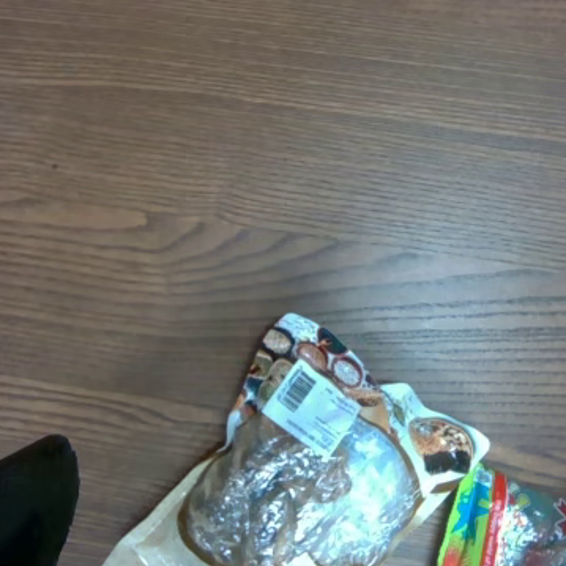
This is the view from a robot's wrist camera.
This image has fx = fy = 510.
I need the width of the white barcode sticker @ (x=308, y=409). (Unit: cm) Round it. Around 5 cm
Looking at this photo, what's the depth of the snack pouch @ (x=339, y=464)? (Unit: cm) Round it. Around 30 cm
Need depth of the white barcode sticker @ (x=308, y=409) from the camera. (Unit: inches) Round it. Around 12 in
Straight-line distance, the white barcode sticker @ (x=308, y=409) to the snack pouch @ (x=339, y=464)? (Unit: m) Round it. Around 0.04 m
